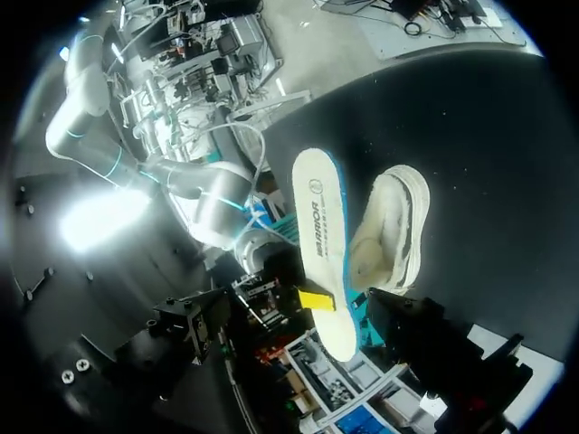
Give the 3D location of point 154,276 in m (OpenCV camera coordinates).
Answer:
(-2.600, 0.915, 2.590)

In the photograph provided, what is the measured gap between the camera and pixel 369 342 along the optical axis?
56.49 inches

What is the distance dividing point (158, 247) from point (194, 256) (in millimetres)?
1486

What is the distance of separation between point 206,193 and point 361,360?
2.29 metres

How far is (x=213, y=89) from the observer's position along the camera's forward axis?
7.486ft

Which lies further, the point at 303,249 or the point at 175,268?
the point at 175,268

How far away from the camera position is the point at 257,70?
1.46 m

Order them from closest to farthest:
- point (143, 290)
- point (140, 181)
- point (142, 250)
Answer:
point (140, 181) < point (143, 290) < point (142, 250)

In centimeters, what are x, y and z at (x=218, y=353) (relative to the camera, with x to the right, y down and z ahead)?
(-139.4, 221.0, 250.4)

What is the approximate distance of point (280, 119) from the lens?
1.482 feet

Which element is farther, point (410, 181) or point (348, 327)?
point (410, 181)

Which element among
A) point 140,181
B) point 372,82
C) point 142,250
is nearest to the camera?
point 372,82

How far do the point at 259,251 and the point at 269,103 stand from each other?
1.28 meters

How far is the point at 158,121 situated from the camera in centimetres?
122.4

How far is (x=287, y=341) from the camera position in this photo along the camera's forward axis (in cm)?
228.9

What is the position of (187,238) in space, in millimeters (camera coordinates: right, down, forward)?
(-3060, 362, 4567)

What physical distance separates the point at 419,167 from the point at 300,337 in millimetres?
2528

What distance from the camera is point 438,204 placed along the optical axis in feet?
0.69

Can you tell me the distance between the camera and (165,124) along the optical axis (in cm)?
135.7

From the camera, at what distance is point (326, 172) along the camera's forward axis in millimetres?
131

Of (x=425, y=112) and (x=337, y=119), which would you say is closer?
(x=425, y=112)

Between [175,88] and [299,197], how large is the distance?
356.3cm

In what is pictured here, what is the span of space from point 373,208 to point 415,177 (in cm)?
7.8
